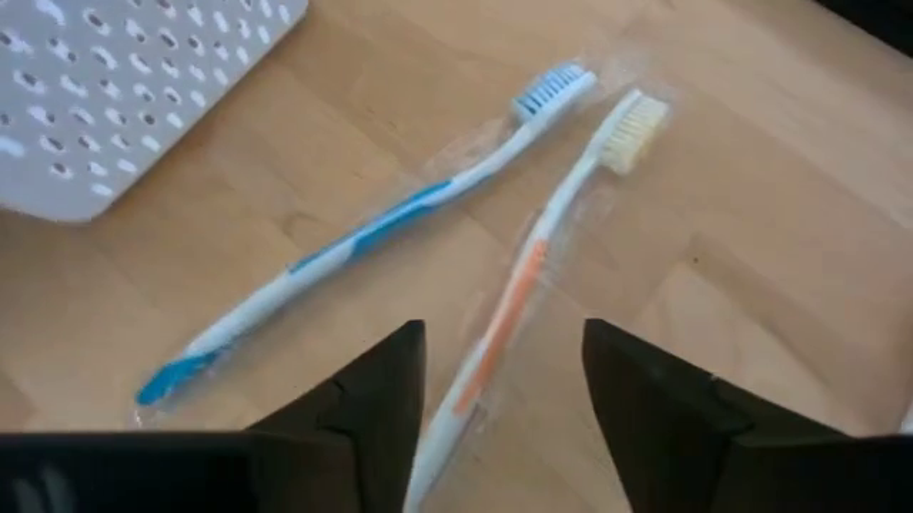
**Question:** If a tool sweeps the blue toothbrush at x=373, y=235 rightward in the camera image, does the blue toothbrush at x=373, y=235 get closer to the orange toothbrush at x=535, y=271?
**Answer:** Yes

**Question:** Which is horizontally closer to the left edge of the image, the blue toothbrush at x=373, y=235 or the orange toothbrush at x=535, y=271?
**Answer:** The blue toothbrush

